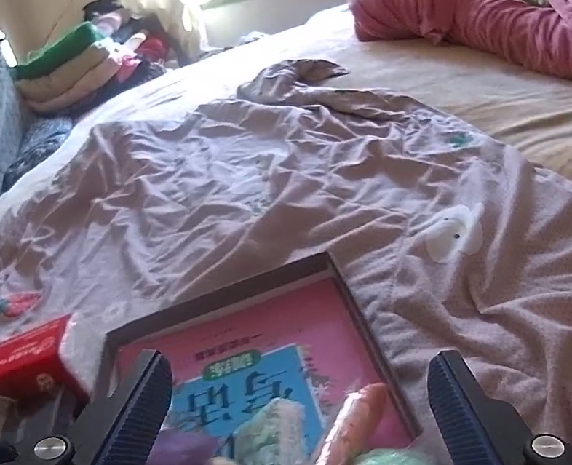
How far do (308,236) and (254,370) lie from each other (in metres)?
0.178

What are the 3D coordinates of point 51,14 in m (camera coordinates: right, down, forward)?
(-1.509, -1.390, 2.343)

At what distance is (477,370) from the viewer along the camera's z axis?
0.840 ft

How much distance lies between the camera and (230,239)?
19.05 inches

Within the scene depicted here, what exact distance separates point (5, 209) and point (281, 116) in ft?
2.599

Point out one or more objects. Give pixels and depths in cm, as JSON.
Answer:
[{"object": "mint pack", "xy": [271, 443], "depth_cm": 22.9}, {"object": "orange roll", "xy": [340, 437], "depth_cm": 20.4}]

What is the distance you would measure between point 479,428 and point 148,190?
662 mm

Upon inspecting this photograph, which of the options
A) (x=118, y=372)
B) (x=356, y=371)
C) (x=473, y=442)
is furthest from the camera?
(x=118, y=372)

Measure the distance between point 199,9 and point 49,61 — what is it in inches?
43.61

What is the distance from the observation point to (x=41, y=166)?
126.5 cm

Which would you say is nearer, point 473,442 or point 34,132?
point 473,442

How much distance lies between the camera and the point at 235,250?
45.7 cm

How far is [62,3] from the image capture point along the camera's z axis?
2335mm

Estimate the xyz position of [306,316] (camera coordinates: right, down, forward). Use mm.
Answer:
(16, 70, 370)

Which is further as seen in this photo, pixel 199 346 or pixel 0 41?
pixel 0 41

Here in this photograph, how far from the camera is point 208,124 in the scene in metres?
0.891

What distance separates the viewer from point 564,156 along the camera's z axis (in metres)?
0.439

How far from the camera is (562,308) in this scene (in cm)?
26.5
